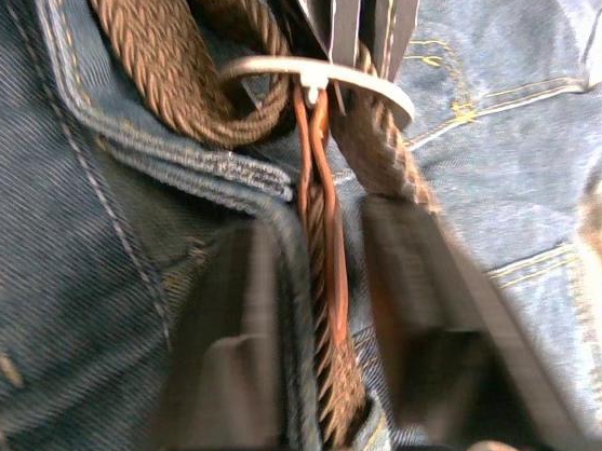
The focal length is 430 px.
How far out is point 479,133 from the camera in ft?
0.713

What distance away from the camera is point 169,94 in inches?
3.89

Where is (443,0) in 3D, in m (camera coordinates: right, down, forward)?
(0.074, -0.118, 0.221)

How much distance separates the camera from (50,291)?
3.84 inches

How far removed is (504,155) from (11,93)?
0.716 ft

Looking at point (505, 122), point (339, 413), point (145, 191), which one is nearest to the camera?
point (339, 413)

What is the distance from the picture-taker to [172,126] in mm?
98

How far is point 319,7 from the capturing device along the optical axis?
8.7cm

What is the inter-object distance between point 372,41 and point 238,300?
0.065 meters

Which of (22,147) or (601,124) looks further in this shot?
(601,124)

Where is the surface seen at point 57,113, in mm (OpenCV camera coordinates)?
(-59, -27, 101)

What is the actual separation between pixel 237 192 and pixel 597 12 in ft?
1.338

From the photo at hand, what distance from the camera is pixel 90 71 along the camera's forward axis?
0.319 ft

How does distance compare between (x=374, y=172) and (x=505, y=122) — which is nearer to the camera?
(x=374, y=172)

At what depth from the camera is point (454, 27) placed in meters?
0.221

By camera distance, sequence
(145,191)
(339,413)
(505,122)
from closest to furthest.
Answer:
(339,413)
(145,191)
(505,122)

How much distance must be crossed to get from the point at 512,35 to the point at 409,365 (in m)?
0.256

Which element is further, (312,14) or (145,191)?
(145,191)

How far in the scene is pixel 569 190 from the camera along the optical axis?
0.262 metres

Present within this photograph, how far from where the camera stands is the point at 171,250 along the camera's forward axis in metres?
0.113

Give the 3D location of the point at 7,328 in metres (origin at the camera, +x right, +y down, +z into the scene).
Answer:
(-0.065, 0.023, 0.093)

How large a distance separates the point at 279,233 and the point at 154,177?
0.043m

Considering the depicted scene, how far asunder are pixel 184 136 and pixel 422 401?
0.074 meters
